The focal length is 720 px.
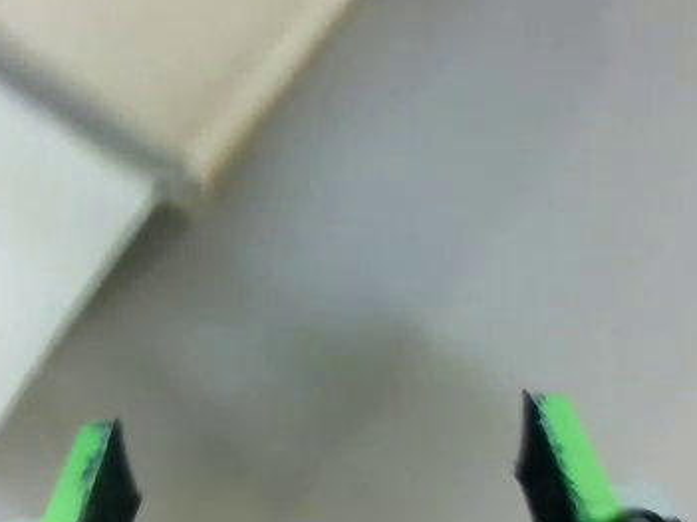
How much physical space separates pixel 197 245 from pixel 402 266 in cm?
6.9

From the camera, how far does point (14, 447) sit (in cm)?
22.7

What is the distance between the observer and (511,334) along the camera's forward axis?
0.25 metres

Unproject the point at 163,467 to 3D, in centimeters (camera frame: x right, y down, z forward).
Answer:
(-6.2, 7.1, 23.5)

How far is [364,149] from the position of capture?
0.24 meters

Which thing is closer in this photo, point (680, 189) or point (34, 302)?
point (34, 302)

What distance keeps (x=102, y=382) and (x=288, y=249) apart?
0.08 metres

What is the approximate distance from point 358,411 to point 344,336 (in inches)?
1.05

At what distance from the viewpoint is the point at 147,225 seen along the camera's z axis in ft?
0.76

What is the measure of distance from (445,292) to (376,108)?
0.07 metres

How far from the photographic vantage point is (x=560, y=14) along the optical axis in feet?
0.84

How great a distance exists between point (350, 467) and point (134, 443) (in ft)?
0.25

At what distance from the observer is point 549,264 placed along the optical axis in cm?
25.5

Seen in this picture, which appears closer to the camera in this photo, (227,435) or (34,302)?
(34,302)

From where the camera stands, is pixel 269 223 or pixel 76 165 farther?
pixel 269 223

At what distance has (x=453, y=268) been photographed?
0.25 meters

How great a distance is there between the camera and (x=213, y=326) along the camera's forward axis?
237 millimetres

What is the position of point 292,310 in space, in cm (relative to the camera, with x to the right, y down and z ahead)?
(-1.8, 1.7, 24.1)

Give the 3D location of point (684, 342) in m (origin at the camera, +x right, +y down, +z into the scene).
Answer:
(0.133, 0.032, 0.264)

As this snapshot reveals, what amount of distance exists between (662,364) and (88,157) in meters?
0.23

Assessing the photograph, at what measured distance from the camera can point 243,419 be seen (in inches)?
9.41
